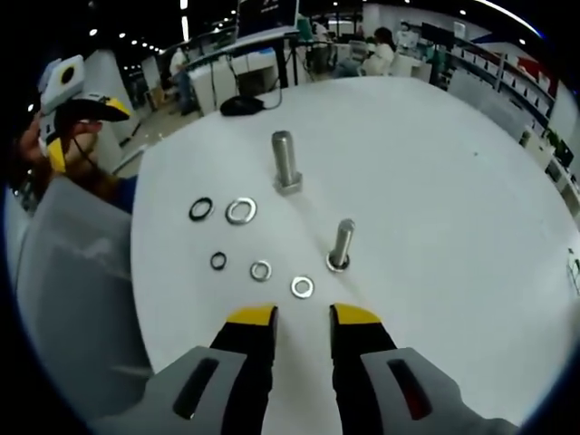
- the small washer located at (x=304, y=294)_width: 18 millimeters
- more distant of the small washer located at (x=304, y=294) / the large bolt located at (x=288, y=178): the large bolt
